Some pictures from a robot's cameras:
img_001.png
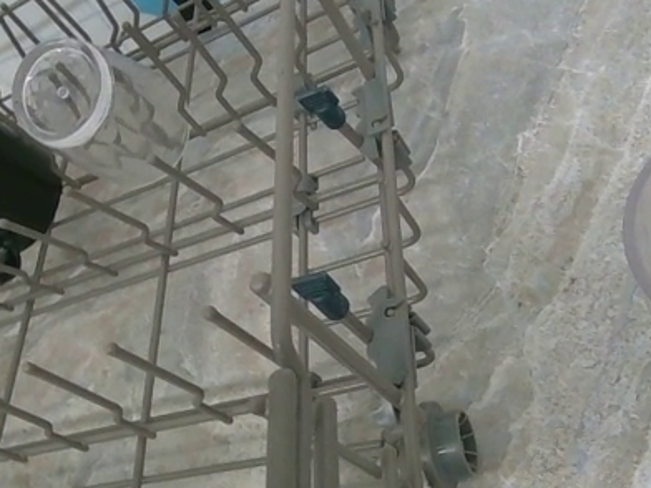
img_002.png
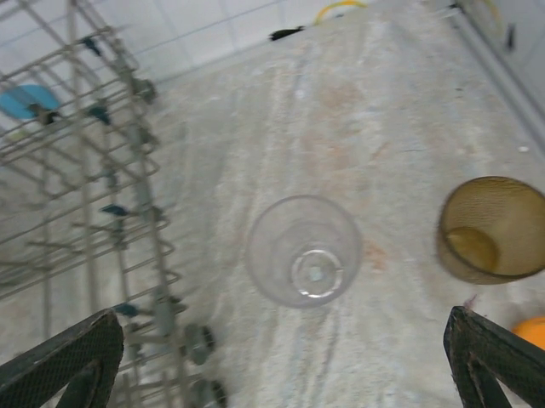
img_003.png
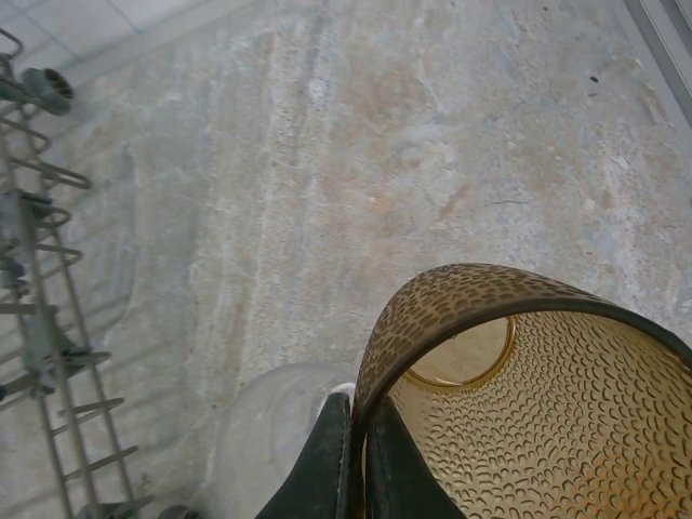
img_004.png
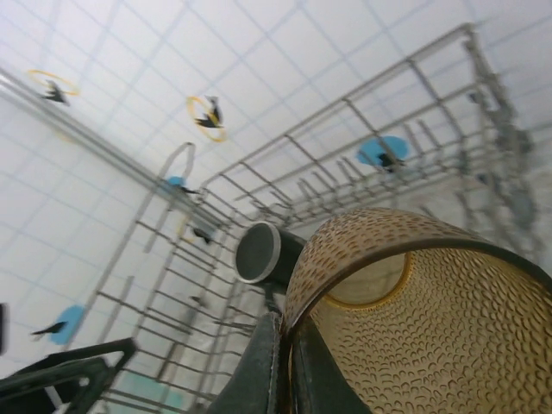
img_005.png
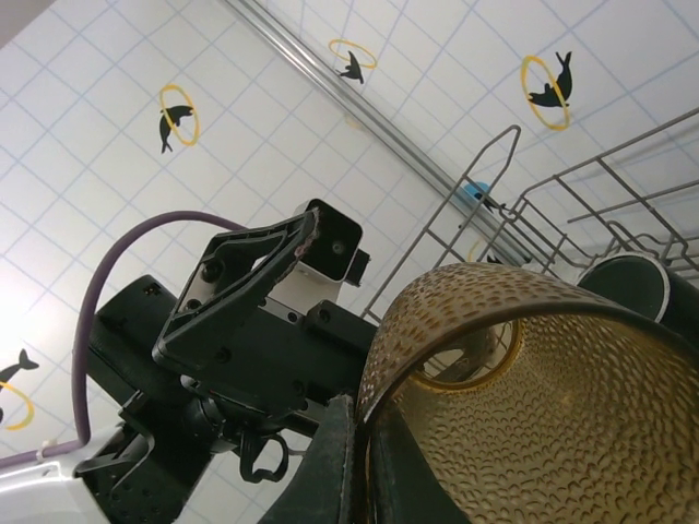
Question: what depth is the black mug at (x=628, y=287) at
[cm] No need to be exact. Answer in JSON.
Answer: {"estimate_cm": 30}

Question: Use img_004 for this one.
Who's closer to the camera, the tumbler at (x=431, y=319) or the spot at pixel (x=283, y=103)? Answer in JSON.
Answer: {"estimate": "tumbler at (x=431, y=319)"}

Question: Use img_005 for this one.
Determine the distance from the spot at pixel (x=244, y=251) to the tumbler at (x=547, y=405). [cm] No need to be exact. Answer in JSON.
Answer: {"estimate_cm": 14}

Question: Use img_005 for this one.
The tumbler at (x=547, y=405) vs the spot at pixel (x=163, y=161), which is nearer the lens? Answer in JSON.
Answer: {"estimate": "tumbler at (x=547, y=405)"}

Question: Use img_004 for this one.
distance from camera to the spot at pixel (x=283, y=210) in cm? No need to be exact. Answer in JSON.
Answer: {"estimate_cm": 68}

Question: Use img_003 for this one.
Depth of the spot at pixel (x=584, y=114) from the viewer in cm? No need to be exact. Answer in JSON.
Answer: {"estimate_cm": 25}

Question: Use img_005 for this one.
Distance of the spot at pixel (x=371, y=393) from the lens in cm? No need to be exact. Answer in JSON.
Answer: {"estimate_cm": 9}

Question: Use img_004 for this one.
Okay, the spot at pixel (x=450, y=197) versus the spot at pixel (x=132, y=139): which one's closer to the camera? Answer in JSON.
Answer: {"estimate": "spot at pixel (x=450, y=197)"}

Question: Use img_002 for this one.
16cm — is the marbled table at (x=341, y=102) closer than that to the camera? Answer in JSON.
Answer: {"estimate": false}

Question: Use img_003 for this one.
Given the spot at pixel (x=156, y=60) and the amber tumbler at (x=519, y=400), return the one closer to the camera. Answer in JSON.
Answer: {"estimate": "amber tumbler at (x=519, y=400)"}

